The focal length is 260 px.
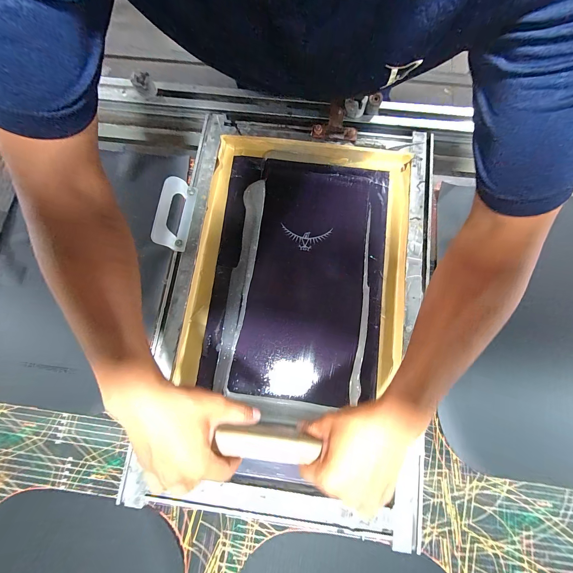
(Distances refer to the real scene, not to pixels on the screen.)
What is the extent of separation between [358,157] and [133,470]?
63.0 cm

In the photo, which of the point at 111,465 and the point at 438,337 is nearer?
the point at 438,337

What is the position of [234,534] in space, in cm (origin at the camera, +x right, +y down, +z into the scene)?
(-7.5, 36.2, 37.2)

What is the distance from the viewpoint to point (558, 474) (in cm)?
38.0

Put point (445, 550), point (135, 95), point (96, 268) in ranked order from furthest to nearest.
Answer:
point (135, 95) > point (445, 550) > point (96, 268)

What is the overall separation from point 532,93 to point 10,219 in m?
0.74

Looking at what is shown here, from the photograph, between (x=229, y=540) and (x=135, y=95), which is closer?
(x=229, y=540)

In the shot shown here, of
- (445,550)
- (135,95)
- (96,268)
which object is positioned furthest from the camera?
(135,95)

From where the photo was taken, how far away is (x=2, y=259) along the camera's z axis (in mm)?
455

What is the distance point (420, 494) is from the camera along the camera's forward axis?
358 millimetres

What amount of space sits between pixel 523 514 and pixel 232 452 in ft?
1.44

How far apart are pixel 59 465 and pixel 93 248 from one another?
386mm

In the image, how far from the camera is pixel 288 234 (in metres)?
0.46

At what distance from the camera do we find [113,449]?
0.40m

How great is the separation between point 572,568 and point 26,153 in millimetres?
810

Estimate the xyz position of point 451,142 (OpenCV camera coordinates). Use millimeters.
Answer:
(312, -272, 483)

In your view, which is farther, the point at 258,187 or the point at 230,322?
the point at 258,187

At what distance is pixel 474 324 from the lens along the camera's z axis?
0.775 ft

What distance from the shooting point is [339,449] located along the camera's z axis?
0.809 feet

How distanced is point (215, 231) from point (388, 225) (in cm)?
31.5

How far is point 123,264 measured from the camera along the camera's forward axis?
0.843 ft

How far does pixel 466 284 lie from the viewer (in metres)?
0.25

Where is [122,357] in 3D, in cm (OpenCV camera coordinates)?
(-14.8, 6.4, 23.1)
